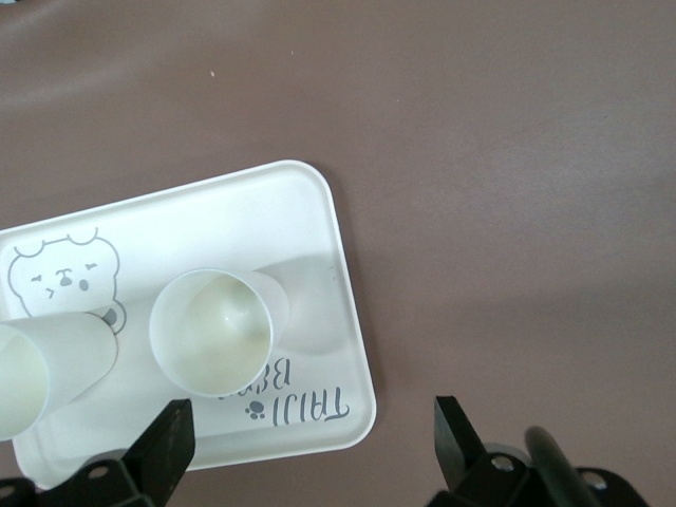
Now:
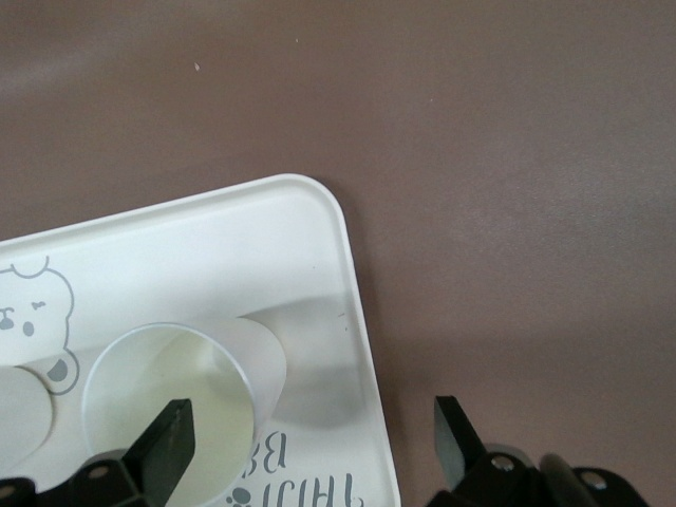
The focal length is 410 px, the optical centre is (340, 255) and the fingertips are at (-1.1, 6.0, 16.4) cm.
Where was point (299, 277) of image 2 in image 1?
[297, 239]
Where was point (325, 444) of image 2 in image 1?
[320, 366]
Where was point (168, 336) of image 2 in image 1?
[201, 284]
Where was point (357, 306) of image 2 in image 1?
[342, 261]
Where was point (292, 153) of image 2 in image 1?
[289, 143]
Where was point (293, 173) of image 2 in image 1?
[290, 159]
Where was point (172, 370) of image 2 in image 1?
[204, 309]
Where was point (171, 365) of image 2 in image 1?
[203, 306]
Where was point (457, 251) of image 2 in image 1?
[418, 218]
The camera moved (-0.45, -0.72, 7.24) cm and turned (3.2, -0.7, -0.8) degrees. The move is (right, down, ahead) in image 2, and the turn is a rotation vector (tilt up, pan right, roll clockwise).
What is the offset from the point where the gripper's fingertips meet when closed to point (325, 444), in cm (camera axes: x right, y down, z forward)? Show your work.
Match in image 1: (320, 366)
Lens distortion: small
Without the rotation = (320, 366) rotated by (-3.2, 0.7, 0.8) degrees = (323, 391)
Disparity in y = 391 − 444 = -53 px
Pixels from centre = 391 − 255 = 136 px
Depth = (focal length × move down − pixels from centre × move ahead) ÷ disparity = (410 × (-0.72) − 136 × 7.24) ÷ (-53) = (-295.2 − 984.64) ÷ (-53) = -1279.84 ÷ (-53) = 24.1 cm
Right of the camera = (x − centre x) × depth ÷ focal length = (325 − 340) × 24.1 ÷ 410 = -0.9 cm
Down from the camera = (y − centre y) × depth ÷ focal length = (444 − 255) × 24.1 ÷ 410 = 11.1 cm
Offset = (right, down, depth) − fingertips = (-0.9, 11.1, 24.1) − (-1.1, 6.0, 16.4) = (0.2, 5.1, 7.7) cm
Between the fingers? no
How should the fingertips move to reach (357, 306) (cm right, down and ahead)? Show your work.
Match in image 1: (342, 261)
Lens distortion: small
Without the rotation = (342, 261) rotated by (-3.2, 0.7, 0.8) degrees = (347, 284)
Disparity in y = 284 − 306 = -22 px
Pixels from centre = 284 − 255 = 29 px
Depth = (focal length × move down − pixels from centre × move ahead) ÷ disparity = (410 × (-0.72) − 29 × 7.24) ÷ (-22) = (-295.2 − 209.96) ÷ (-22) = -505.16 ÷ (-22) = 23.0 cm
Right of the camera = (x − centre x) × depth ÷ focal length = (357 − 340) × 23.0 ÷ 410 = 1.0 cm
Down from the camera = (y − centre y) × depth ÷ focal length = (306 − 255) × 23.0 ÷ 410 = 2.9 cm
Offset = (right, down, depth) − fingertips = (1.0, 2.9, 23.0) − (-1.1, 6.0, 16.4) = (2.1, -3.1, 6.6) cm
Between the fingers? no
